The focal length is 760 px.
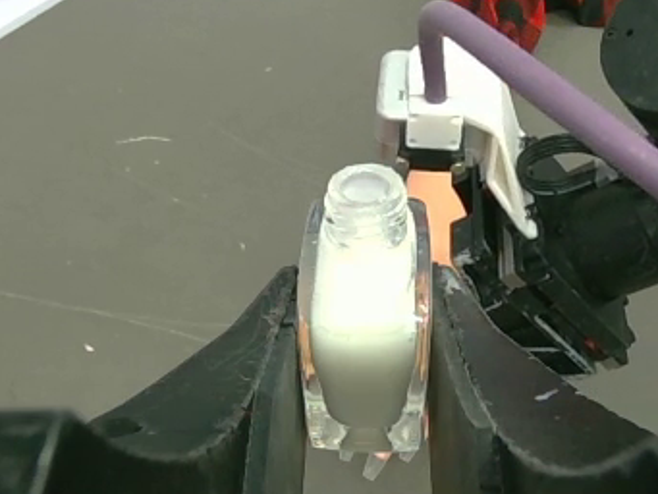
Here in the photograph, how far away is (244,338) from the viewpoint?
0.356 ft

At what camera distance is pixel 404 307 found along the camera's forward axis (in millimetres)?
112

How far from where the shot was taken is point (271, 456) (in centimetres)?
8.9

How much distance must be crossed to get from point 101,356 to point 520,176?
0.284 m

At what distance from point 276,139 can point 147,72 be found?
0.142 metres

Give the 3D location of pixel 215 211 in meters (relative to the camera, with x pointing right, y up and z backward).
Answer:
(-0.078, 0.025, -0.524)

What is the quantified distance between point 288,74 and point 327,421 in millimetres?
523

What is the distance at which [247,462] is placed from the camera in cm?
7.7

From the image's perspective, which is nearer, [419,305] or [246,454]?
[246,454]

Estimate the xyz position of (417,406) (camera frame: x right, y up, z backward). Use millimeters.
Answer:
(14, -25, -122)

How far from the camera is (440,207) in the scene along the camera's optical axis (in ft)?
0.977

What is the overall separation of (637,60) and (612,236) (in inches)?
3.23

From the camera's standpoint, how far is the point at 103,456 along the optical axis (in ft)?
0.139

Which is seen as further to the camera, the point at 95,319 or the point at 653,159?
the point at 95,319

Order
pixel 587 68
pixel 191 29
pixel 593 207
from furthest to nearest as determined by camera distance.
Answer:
pixel 191 29, pixel 587 68, pixel 593 207

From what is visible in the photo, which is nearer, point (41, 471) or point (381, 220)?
point (41, 471)

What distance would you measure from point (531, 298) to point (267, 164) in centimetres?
29.6

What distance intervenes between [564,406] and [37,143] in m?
0.558

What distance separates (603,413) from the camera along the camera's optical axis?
8.2 cm

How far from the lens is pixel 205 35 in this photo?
2.153ft

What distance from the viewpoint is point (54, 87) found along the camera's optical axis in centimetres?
61.7

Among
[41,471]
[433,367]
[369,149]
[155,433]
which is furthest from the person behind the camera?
[369,149]

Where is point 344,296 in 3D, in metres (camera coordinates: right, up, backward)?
(0.002, -0.007, -0.112)
